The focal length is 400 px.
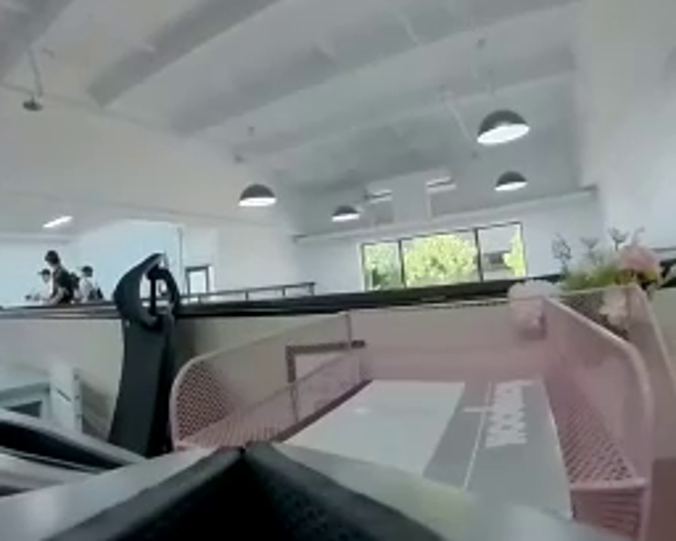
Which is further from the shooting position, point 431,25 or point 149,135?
point 149,135

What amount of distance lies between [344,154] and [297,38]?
7.388 feet

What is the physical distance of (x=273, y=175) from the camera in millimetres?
5937

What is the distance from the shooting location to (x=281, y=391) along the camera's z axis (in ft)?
0.97

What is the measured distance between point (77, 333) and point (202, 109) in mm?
4415

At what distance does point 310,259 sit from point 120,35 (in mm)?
3924

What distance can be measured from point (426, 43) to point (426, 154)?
1991 millimetres

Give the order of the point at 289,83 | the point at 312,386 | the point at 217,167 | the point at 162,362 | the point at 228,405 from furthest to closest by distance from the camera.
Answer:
the point at 217,167 → the point at 289,83 → the point at 162,362 → the point at 312,386 → the point at 228,405

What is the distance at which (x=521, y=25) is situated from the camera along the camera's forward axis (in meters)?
3.70

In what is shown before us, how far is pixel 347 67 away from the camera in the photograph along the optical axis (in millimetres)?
4323

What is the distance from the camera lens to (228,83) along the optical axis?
4.35 meters

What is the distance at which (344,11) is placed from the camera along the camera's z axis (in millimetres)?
3470

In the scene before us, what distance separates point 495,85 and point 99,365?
5.20 metres

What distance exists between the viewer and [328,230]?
232.89 inches

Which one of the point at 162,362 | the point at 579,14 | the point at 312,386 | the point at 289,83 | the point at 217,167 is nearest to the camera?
the point at 312,386

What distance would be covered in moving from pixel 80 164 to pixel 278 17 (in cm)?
320.3

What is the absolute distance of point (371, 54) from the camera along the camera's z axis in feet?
13.66

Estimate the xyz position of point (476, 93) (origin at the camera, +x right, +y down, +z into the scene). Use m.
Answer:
(1.833, -2.216, 4.865)

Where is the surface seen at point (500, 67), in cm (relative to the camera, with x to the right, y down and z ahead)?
(201.5, -237.0, 443.7)

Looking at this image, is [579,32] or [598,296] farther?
[579,32]

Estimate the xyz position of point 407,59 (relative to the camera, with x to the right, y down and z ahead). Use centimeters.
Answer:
(85.8, -235.4, 422.8)

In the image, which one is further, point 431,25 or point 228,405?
point 431,25

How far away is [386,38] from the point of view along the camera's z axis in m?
3.93
